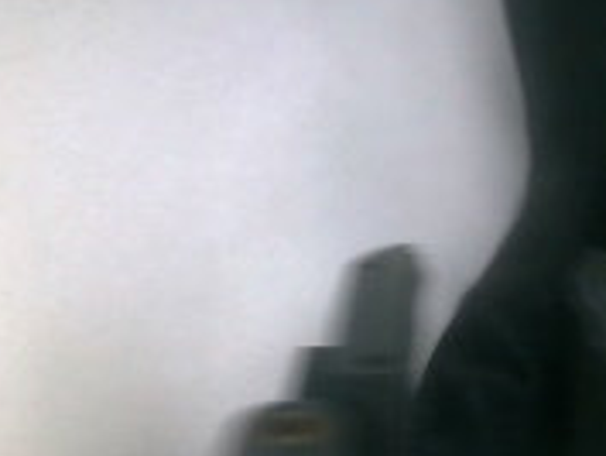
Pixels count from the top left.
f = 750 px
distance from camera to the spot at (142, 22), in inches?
6.1
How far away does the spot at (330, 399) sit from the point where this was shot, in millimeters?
75
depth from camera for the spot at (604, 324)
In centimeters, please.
7.9
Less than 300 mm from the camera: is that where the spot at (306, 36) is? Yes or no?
yes
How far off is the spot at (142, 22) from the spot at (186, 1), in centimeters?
1.0
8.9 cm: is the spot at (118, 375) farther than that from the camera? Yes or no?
yes
